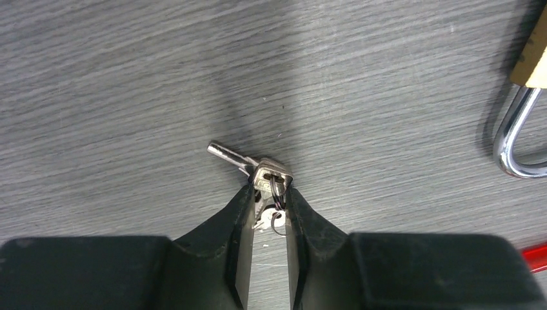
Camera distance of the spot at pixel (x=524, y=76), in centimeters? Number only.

11.1

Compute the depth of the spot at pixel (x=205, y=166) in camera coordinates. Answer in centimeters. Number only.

14.0

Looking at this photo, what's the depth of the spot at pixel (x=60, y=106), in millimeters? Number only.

119

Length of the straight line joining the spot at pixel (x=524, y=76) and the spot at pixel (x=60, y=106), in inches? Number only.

7.6

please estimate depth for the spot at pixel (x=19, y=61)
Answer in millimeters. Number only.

108

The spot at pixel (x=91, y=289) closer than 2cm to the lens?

No.

